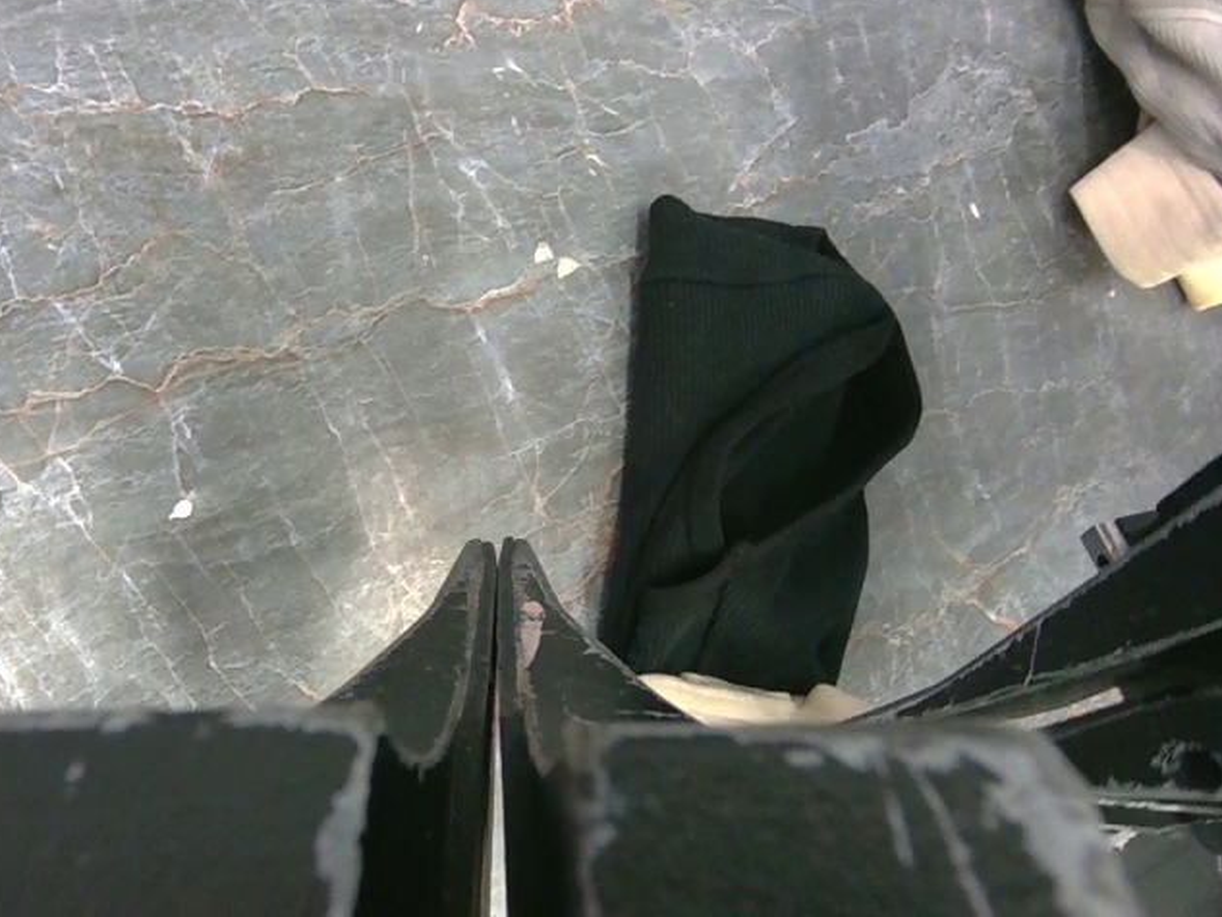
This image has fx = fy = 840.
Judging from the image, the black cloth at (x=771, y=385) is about 130 mm long.
